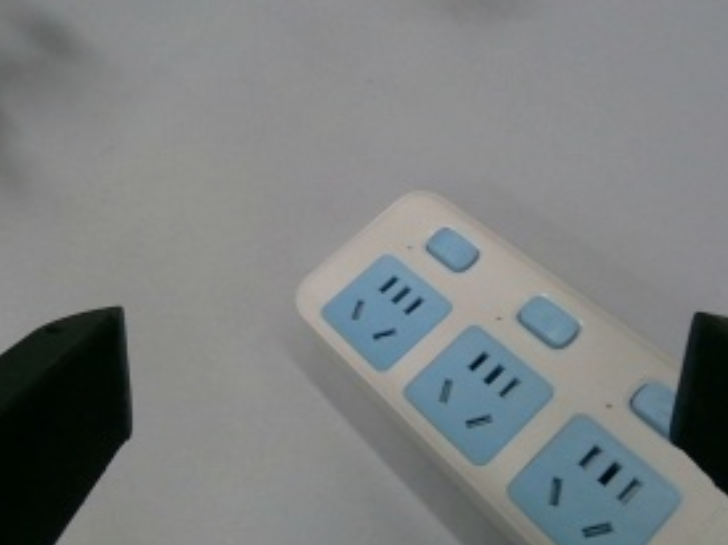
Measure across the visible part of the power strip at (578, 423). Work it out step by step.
True span ~ 7.1 cm
Edges: (485, 512), (656, 349)
Span in the image = sqrt((656 - 485)**2 + (512 - 349)**2) = 236 px
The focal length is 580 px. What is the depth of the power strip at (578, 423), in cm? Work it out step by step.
Distance = focal length * true span / span in the image = 580 * 7.1 / 236 = 17.4 cm
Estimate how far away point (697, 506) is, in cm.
15.0
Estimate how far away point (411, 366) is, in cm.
18.7
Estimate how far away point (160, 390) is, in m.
0.236
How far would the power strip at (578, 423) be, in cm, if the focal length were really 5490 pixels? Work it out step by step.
Distance = focal length * true span / span in the image = 5490 * 7.1 / 236 = 165.2 cm
